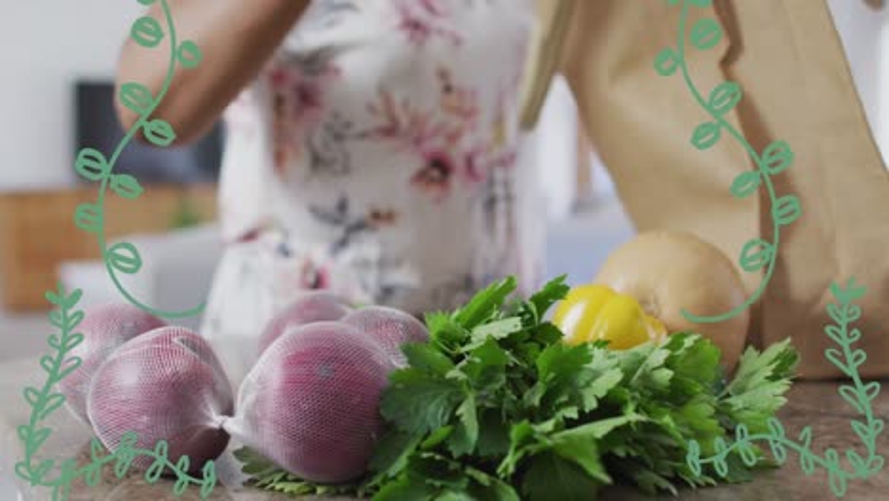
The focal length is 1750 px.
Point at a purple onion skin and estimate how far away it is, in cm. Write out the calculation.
Position in the image: (316, 403)
Edge pixels: (283, 467), (352, 327)
Size in pixels = √((352 − 283)² + (467 − 327)²) = 156 px
Real size ≈ 8.1 cm
Distance from the camera = focal length × real size / size in pixels = 1750 × 8.1 / 156 = 90.9 cm
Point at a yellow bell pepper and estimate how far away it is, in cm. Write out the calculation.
Position in the image: (605, 317)
Edge pixels: (557, 308), (665, 331)
Size in pixels = √((665 − 557)² + (331 − 308)²) = 110 px
Real size ≈ 6.7 cm
Distance from the camera = focal length × real size / size in pixels = 1750 × 6.7 / 110 = 106.6 cm
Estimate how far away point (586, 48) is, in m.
1.325
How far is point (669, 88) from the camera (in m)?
1.302
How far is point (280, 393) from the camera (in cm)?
90.8
